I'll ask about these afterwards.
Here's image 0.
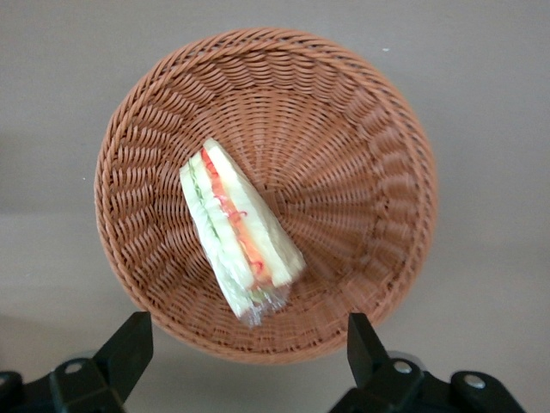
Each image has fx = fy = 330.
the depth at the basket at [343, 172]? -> ~0.317 m.
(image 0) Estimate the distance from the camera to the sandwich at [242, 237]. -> ~0.242 m.
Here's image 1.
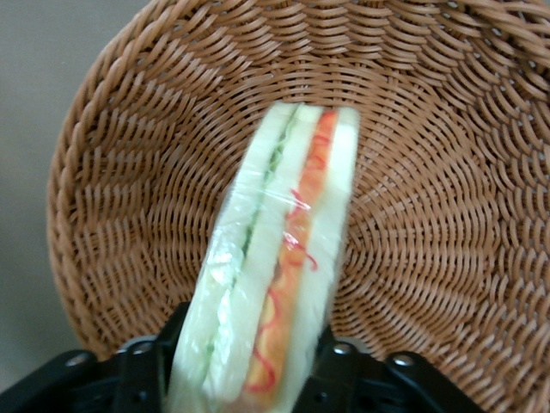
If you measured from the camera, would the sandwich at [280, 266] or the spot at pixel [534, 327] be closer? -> The sandwich at [280, 266].
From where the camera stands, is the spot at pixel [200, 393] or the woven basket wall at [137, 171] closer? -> The spot at pixel [200, 393].
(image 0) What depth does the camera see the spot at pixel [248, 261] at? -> ~0.232 m.
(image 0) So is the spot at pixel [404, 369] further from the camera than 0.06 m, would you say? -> Yep.
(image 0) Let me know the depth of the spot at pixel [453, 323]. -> ~0.365 m.
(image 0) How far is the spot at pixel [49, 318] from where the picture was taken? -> ~0.369 m.
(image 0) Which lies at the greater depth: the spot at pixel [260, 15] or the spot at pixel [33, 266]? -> The spot at pixel [33, 266].
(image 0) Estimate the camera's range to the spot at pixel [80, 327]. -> ~0.372 m.
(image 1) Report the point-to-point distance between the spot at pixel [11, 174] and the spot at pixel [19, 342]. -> ~0.133 m.
